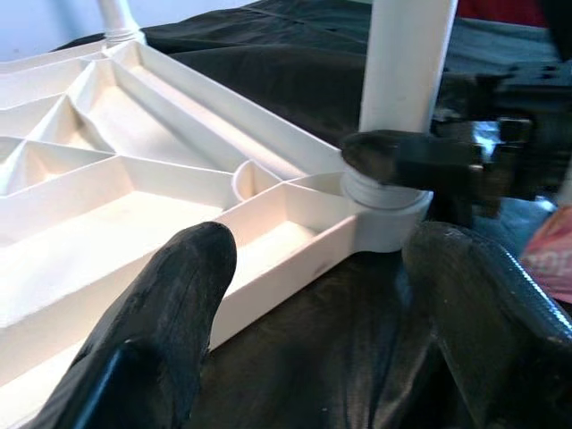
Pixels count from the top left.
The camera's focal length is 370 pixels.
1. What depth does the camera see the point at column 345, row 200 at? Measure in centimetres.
20.6
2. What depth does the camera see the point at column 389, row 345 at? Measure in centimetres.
17.0
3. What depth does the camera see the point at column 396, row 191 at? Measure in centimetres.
19.3
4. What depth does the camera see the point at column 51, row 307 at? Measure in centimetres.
15.5
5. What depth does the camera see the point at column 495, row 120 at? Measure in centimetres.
17.7
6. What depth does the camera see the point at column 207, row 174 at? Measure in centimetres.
22.8
